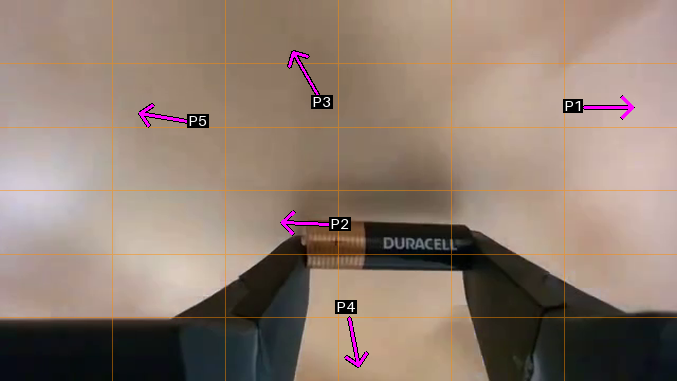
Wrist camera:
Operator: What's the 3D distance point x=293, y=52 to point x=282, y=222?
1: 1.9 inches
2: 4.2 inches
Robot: 1
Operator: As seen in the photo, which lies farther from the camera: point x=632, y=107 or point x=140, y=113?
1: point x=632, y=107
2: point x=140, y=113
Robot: 1
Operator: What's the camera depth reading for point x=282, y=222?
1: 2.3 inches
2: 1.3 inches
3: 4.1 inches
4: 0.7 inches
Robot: 3
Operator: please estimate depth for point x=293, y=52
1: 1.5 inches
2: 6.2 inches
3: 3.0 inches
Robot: 3
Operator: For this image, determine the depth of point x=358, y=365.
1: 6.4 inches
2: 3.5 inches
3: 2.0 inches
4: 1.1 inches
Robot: 1
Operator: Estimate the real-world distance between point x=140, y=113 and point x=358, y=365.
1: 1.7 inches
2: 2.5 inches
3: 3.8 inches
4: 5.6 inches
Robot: 4
